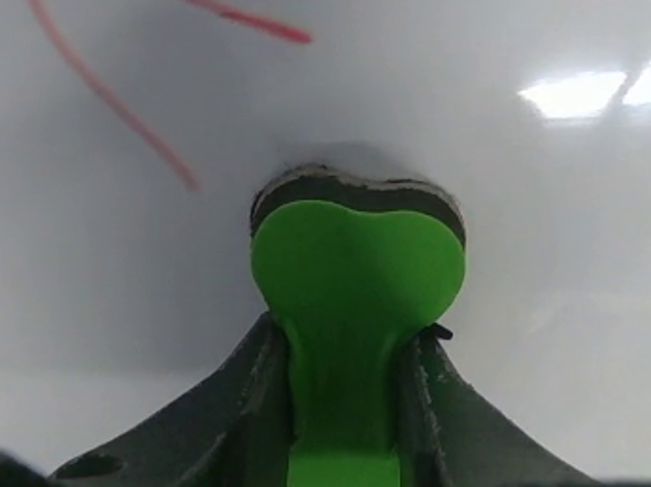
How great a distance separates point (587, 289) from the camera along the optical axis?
0.151 meters

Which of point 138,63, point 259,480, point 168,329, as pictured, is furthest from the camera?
point 168,329

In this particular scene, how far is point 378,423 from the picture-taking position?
136 mm

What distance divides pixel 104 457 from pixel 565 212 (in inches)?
3.74

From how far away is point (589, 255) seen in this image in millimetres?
146

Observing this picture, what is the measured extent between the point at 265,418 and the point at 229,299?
0.050 metres

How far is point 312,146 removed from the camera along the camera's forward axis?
0.130 m

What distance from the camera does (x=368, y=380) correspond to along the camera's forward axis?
13.2cm

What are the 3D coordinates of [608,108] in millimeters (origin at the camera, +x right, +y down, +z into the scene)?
(50, -24, 126)

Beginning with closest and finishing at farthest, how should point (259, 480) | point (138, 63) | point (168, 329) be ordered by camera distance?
point (259, 480) → point (138, 63) → point (168, 329)

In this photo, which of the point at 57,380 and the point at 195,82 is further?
the point at 57,380

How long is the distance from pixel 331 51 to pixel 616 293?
80 mm

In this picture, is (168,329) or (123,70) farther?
(168,329)

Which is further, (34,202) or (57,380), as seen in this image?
(57,380)

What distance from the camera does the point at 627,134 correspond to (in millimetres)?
129

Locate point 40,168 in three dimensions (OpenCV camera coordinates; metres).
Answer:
(-0.049, -0.013, 0.131)

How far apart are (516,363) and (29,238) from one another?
10.4 cm

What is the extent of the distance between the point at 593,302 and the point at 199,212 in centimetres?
8.3

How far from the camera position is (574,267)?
5.82 inches

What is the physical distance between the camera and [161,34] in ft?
0.388

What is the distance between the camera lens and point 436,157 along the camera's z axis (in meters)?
0.131

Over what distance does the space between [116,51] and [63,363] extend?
0.238 ft

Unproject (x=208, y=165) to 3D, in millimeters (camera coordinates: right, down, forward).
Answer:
(-20, -14, 132)
